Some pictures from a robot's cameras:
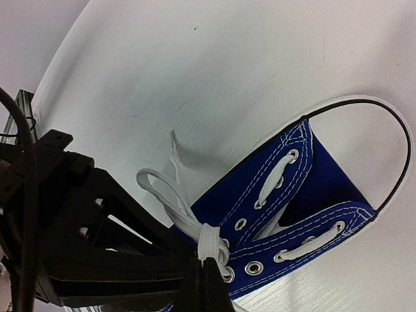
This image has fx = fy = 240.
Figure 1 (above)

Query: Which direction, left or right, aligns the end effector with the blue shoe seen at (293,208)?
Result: The answer is right.
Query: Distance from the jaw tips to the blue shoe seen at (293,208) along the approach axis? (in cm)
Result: Close to 3.6 centimeters.
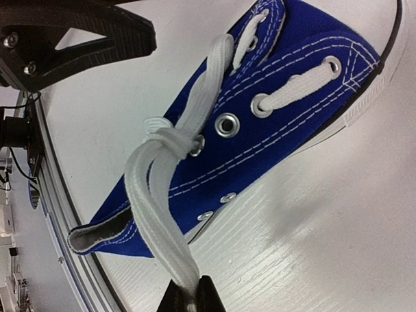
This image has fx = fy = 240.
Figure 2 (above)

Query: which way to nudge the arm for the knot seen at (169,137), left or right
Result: I'd say left.
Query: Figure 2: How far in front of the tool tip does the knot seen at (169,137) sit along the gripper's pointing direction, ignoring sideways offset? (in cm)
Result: Approximately 2.6 centimeters.
